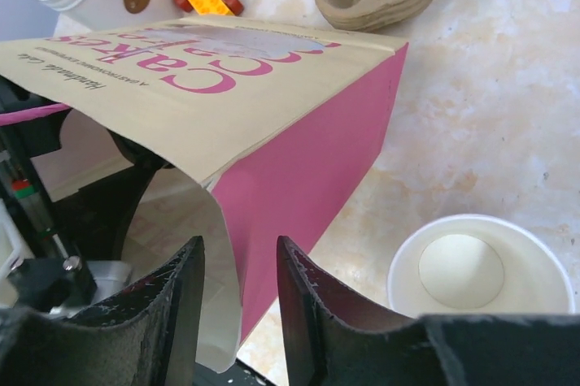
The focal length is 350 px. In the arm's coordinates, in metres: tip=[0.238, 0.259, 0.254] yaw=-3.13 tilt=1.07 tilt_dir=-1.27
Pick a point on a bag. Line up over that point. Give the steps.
Bag: at (253, 99)
Where the gripper would land: (240, 241)
Offset right in the image ≈ 0.002 m
Offset up in the image ≈ 0.065 m
Image right, in the arm's axes = (cos(yaw), sin(yaw)) = (cos(-3.13), sin(-3.13)) = (-1.000, -0.012)
Image up, in the arm's axes = (-sin(yaw), cos(yaw)) = (0.012, -1.000)
Move = offset right * image right + offset up * image up = 0.002 * (-1.000, -0.012) + 0.065 * (0.012, -1.000) = (-0.001, -0.065) m
New position = tip + move = (0.238, 0.259) + (-0.001, -0.065) = (0.237, 0.194) m
Distance to move = sqrt((-0.001)^2 + (-0.065)^2) = 0.065 m
Lined up already (within 0.02 m)? 0.065 >= 0.02, so no
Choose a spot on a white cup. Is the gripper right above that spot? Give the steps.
White cup: at (473, 266)
Where the gripper would land: (240, 241)
Offset right in the image ≈ 0.105 m
Offset up in the image ≈ -0.020 m
Image right, in the arm's axes = (cos(yaw), sin(yaw)) = (cos(-3.13), sin(-3.13)) = (-1.000, -0.012)
Image up, in the arm's axes = (-sin(yaw), cos(yaw)) = (0.012, -1.000)
Move = offset right * image right + offset up * image up = 0.105 * (-1.000, -0.012) + (-0.020) * (0.012, -1.000) = (-0.105, 0.019) m
New position = tip + move = (0.238, 0.259) + (-0.105, 0.019) = (0.133, 0.278) m
Distance to move = sqrt((-0.105)^2 + 0.019^2) = 0.107 m
Lined up (within 0.02 m)? 0.107 >= 0.02, so no
